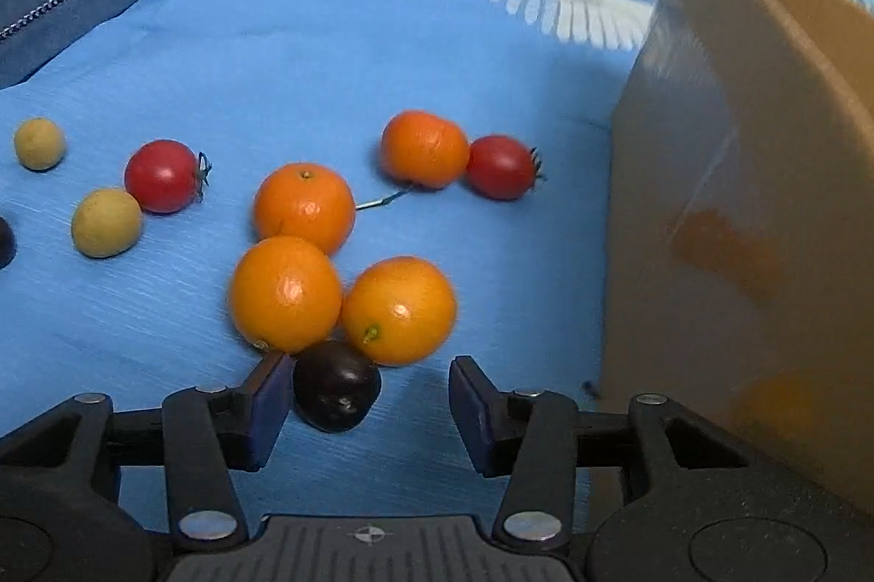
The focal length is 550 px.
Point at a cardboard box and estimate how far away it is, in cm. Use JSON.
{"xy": [768, 200], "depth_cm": 10.7}
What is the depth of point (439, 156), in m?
0.236
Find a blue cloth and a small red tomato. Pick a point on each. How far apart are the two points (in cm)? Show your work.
Blue cloth: pixel (451, 38), depth ≈ 35.2 cm
Small red tomato: pixel (501, 167), depth ≈ 24.5 cm
Difference across the image ≈ 10.2 cm
Depth difference = 35.2 − 24.5 = 10.7 cm
Total distance = √(difference across the image² + depth difference²) = √(10.2² + 10.7²) = 14.8 cm
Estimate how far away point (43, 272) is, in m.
0.193
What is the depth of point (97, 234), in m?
0.192
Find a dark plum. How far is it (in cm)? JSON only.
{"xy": [337, 385], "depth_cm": 15.9}
